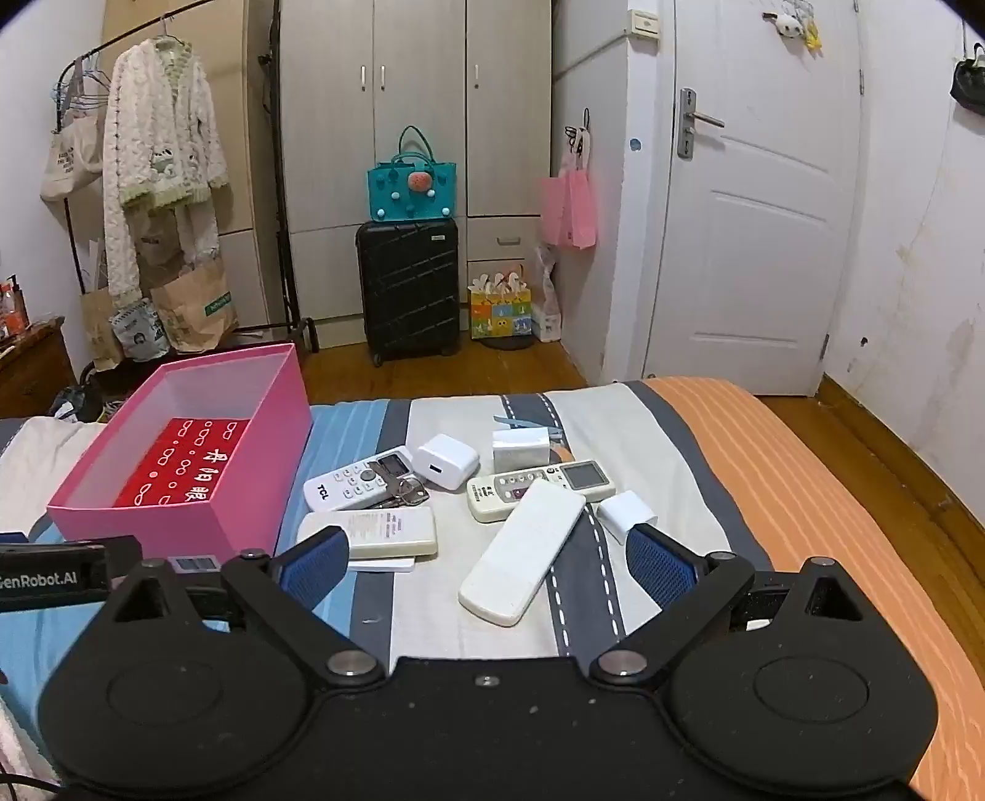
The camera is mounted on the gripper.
Judging by the image, how wide do you think the cream remote @ (504, 580) is? Answer in a sentence.
Answer: To grasp the cream remote @ (504, 580), the gripper must open about 2.0 inches.
For this image, determine the depth of the pink box. Answer in a sentence.
Answer: In camera coordinates, the pink box has a depth of 10.8 inches.
What's the spatial distance between the pink box @ (165, 529) and the cream remote @ (504, 580)? Answer in a sentence.
Answer: The distance from the pink box @ (165, 529) to the cream remote @ (504, 580) is 10.3 inches.
please estimate depth for the cream remote @ (504, 580)
Answer in a sentence.
Answer: The range from the camera to the cream remote @ (504, 580) is 13.1 inches.
